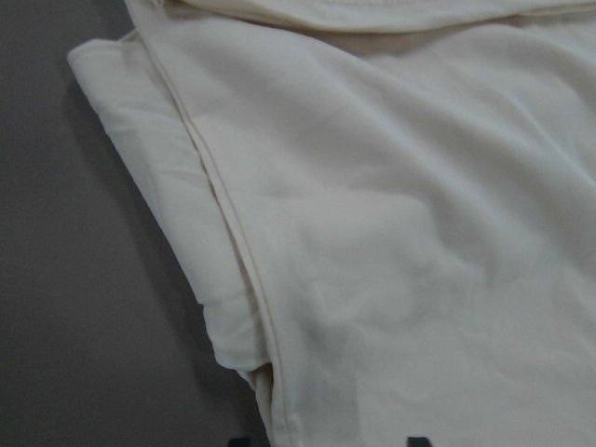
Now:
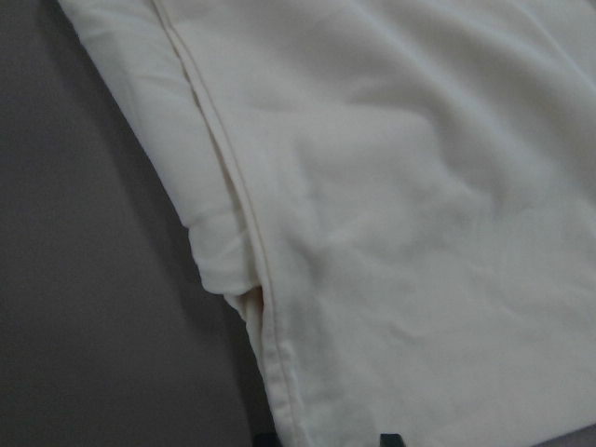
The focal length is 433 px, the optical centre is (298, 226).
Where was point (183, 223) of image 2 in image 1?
[199, 301]
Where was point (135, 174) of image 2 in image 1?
[151, 252]
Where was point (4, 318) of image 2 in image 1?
[25, 388]
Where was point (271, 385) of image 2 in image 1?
out of view
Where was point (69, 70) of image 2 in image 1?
[93, 154]
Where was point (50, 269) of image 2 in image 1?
[70, 342]
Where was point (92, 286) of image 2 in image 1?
[108, 358]
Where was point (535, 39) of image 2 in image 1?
[522, 125]
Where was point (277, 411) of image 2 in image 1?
out of view
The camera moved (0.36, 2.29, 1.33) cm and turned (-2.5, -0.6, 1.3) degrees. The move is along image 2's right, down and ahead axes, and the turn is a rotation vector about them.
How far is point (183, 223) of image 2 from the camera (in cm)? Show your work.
Same point in image 1: (199, 301)
Lens distortion: small
Without the rotation = (199, 301) rotated by (2.5, 0.6, -1.3) degrees = (206, 284)
Shift in y = 284 - 223 = 61 px
Pixels from centre = 284 - 226 = 58 px
Depth = (focal length * move down - pixels from centre * move ahead) / shift = (433 * 2.29 - 58 * 1.33) / 61 = (991.57 - 77.14) / 61 = 914.43 / 61 = 15.0 cm
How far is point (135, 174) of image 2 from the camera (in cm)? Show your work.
Same point in image 1: (151, 252)
Lens distortion: small
Without the rotation = (151, 252) rotated by (2.5, 0.6, -1.3) degrees = (157, 236)
Shift in y = 236 - 174 = 62 px
Pixels from centre = 236 - 226 = 10 px
Depth = (focal length * move down - pixels from centre * move ahead) / shift = (433 * 2.29 - 10 * 1.33) / 62 = (991.57 - 13.3) / 62 = 978.27 / 62 = 15.8 cm
